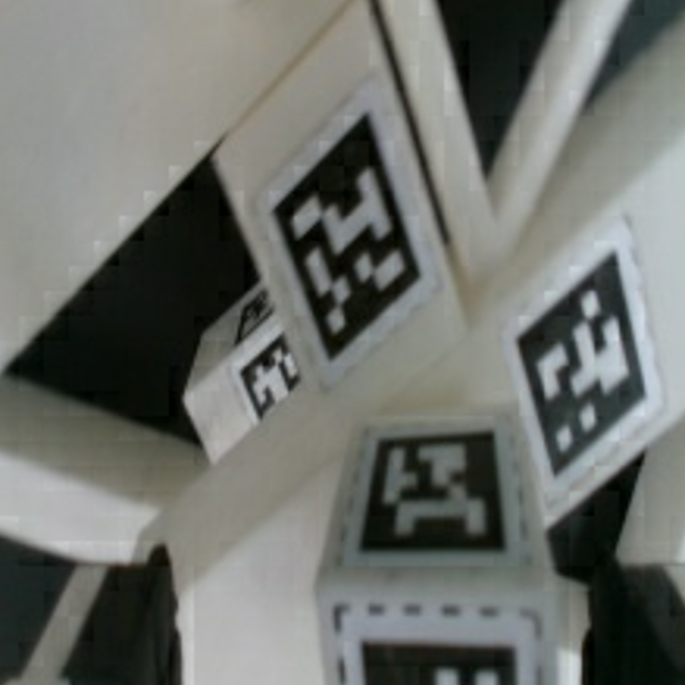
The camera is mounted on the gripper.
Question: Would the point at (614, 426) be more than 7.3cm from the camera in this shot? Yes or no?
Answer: Yes

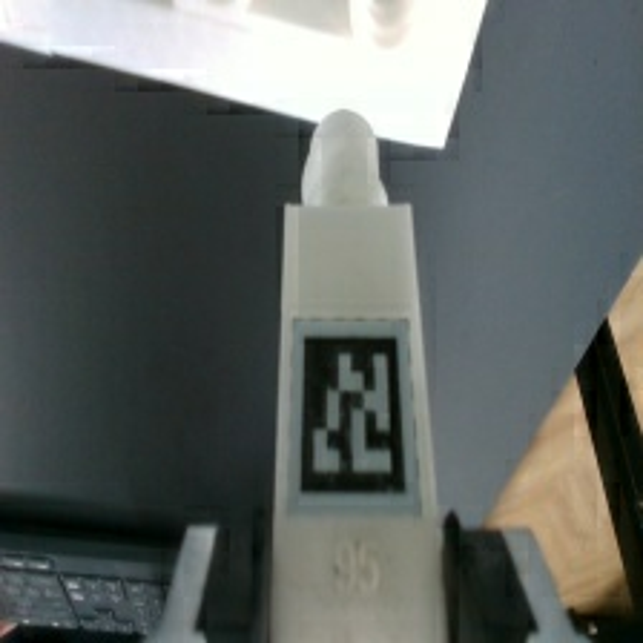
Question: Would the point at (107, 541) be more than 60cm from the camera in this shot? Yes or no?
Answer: No

